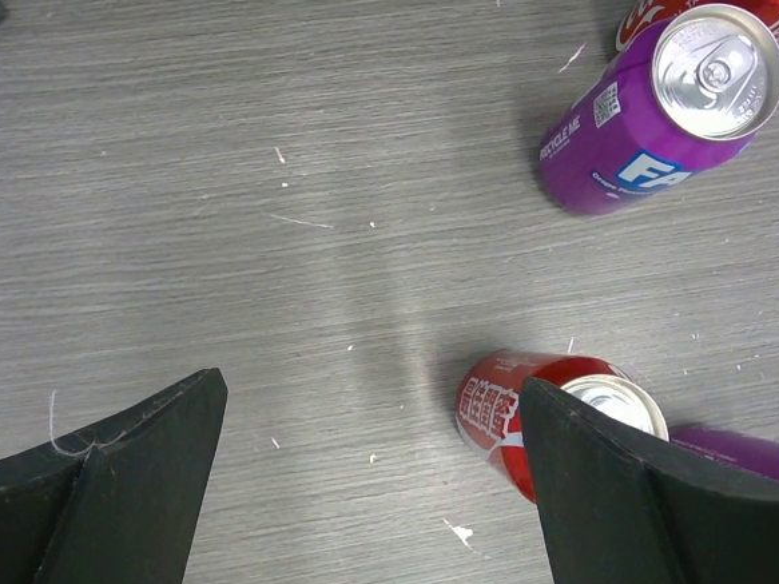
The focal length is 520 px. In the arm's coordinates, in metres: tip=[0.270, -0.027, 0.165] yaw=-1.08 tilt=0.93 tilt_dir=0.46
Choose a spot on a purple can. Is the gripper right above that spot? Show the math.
Purple can: at (688, 94)
Where the gripper would land: (359, 366)
Error right in the picture: about 0.124 m
Error up in the picture: about 0.109 m
Picture right, in the arm's axes = (cos(yaw), sin(yaw)) = (cos(-1.08), sin(-1.08)) = (0.471, -0.882)
Picture up, in the arm's axes = (-sin(yaw), cos(yaw)) = (0.882, 0.471)
Move = error right * picture right + error up * picture up = 0.124 * (0.471, -0.882) + 0.109 * (0.882, 0.471) = (0.155, -0.058) m
New position = tip + move = (0.270, -0.027) + (0.155, -0.058) = (0.425, -0.085) m
Length of the move = sqrt(0.155^2 + (-0.058)^2) = 0.165 m
Lined up (within 0.02 m)? 0.165 >= 0.02, so no
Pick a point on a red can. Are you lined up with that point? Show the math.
Red can: at (487, 404)
Where the gripper would land: (359, 366)
Error right in the picture: about 0.057 m
Error up in the picture: about -0.015 m
Picture right, in the arm's axes = (cos(yaw), sin(yaw)) = (cos(-1.08), sin(-1.08)) = (0.471, -0.882)
Picture up, in the arm's axes = (-sin(yaw), cos(yaw)) = (0.882, 0.471)
Move = error right * picture right + error up * picture up = 0.057 * (0.471, -0.882) + (-0.015) * (0.882, 0.471) = (0.014, -0.057) m
New position = tip + move = (0.270, -0.027) + (0.014, -0.057) = (0.284, -0.084) m
Length of the move = sqrt(0.014^2 + (-0.057)^2) = 0.059 m
Lined up (within 0.02 m)? 0.059 >= 0.02, so no
